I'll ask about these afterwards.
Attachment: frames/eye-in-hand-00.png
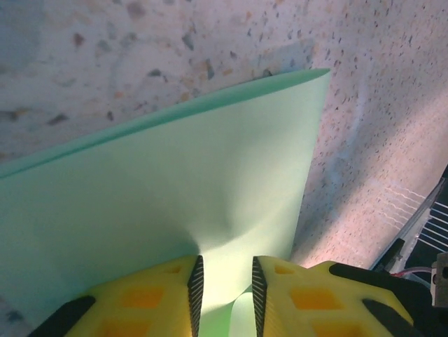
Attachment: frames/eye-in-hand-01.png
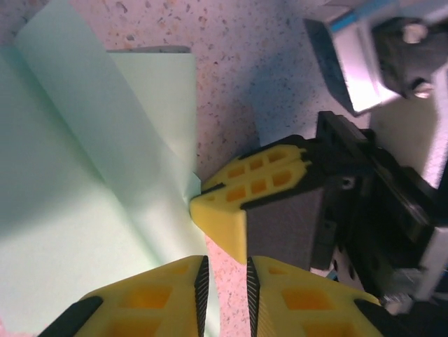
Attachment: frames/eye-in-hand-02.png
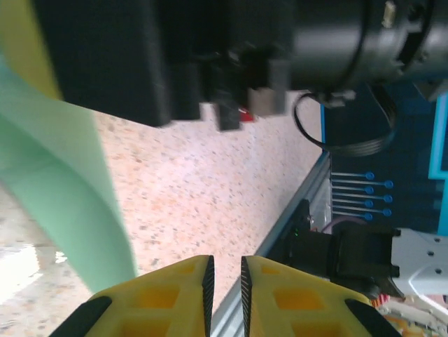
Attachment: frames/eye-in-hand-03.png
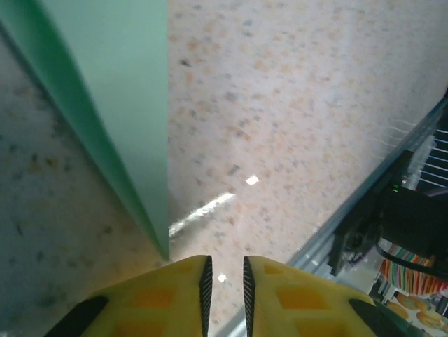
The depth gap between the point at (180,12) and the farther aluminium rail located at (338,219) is 17.6 cm.
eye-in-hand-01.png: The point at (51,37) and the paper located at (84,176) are 5.0 cm apart.
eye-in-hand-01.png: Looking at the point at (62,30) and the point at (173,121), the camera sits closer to the point at (62,30).
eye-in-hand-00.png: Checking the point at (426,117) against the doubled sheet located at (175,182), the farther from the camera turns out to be the point at (426,117).
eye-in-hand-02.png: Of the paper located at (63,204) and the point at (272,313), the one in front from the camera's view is the point at (272,313).
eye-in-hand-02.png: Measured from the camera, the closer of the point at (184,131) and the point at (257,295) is the point at (257,295).
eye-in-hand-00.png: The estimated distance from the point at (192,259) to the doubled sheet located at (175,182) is 2.8 cm.
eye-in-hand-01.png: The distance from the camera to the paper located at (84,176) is 10.8 cm.
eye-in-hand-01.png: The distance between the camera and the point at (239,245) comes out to 13.0 cm.
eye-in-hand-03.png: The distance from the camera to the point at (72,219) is 6.5 cm.
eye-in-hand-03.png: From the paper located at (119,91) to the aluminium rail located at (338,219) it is 22.9 cm.
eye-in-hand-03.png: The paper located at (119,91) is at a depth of 6.0 cm.
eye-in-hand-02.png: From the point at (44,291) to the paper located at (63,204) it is 4.2 cm.
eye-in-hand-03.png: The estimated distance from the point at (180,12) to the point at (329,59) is 8.6 cm.
